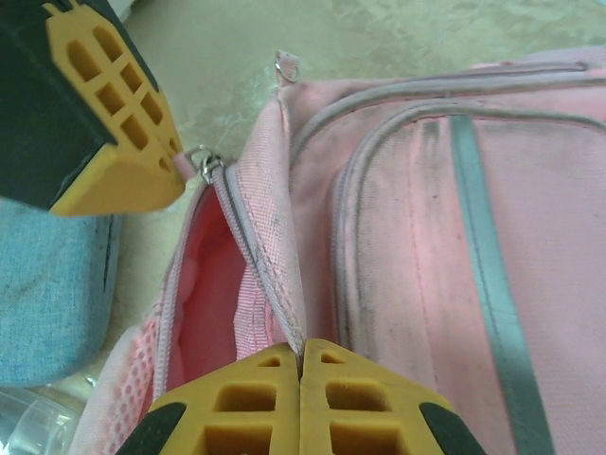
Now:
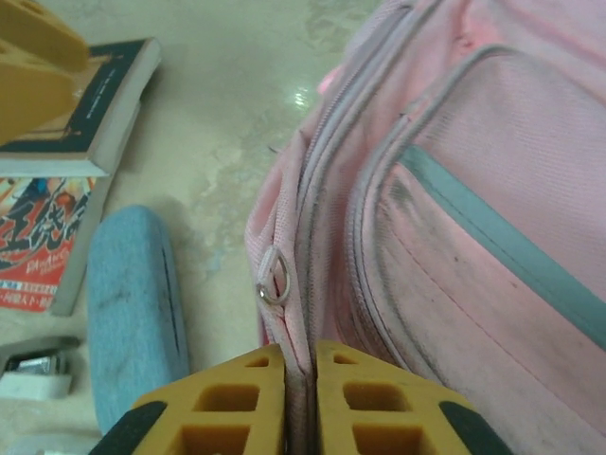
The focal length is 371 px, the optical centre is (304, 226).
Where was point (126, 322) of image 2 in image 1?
[49, 237]
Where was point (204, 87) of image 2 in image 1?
[209, 20]
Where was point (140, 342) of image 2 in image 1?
[61, 264]
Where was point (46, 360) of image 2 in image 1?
out of view
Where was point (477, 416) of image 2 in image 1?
on the gripper
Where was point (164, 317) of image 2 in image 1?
[98, 243]
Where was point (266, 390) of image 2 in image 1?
on the gripper
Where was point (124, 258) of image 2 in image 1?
hidden
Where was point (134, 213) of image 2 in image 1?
hidden
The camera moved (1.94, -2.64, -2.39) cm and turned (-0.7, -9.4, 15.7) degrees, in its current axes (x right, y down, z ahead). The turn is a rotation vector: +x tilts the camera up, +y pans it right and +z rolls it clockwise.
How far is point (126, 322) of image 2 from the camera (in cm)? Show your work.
Same point in image 1: (49, 237)
Lens distortion: small
Corrected for the turn = (49, 237) rotated by (0.7, 9.4, -15.7) degrees = (140, 286)
Shift in y = 286 - 322 = -36 px
Pixels from centre = 286 - 226 = 60 px
Depth = (focal length * move down - pixels from centre * move ahead) / shift = (371 * (-2.64) - 60 * (-2.39)) / (-36) = (-979.44 - (-143.4)) / (-36) = -836.04 / (-36) = 23.2 cm
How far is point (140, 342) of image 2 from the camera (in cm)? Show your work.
Same point in image 1: (61, 264)
Lens distortion: small
Corrected for the turn = (61, 264) rotated by (0.7, 9.4, -15.7) degrees = (156, 308)
Shift in y = 308 - 342 = -34 px
Pixels from centre = 308 - 226 = 82 px
Depth = (focal length * move down - pixels from centre * move ahead) / shift = (371 * (-2.64) - 82 * (-2.39)) / (-34) = (-979.44 - (-195.98)) / (-34) = -783.46 / (-34) = 23.0 cm
